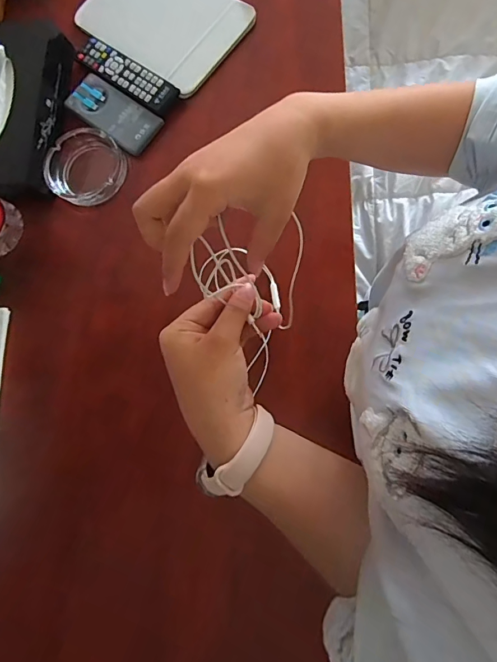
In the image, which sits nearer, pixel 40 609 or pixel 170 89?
pixel 170 89

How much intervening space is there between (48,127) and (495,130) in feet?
1.852

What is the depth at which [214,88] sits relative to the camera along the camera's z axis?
0.564 metres

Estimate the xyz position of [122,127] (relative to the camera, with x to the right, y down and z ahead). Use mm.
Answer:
(-181, -299, 558)

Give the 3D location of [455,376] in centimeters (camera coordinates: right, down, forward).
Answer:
(11.0, 2.1, 21.7)

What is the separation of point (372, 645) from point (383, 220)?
0.692 metres

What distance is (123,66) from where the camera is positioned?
1.821 feet

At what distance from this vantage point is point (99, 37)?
0.587 m

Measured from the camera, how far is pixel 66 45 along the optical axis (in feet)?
1.912

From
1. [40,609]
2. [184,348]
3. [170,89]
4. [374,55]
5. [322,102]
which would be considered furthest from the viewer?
[374,55]

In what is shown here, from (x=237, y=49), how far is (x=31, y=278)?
45.5 cm

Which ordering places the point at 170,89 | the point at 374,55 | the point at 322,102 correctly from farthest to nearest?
1. the point at 374,55
2. the point at 170,89
3. the point at 322,102

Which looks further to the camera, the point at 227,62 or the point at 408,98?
the point at 227,62

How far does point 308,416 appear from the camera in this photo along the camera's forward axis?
19.89 inches

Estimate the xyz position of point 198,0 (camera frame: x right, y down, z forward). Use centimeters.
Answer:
(-8.1, -52.9, 56.4)

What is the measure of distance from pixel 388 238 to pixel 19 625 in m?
0.811

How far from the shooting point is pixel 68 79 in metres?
0.587

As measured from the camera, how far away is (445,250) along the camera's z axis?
24.1 cm

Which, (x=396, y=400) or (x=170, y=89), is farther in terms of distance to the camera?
(x=170, y=89)

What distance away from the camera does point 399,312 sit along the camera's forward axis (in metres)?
0.269

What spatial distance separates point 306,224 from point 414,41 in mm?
641

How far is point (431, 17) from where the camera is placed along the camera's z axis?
2.561 feet

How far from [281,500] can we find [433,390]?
0.129m
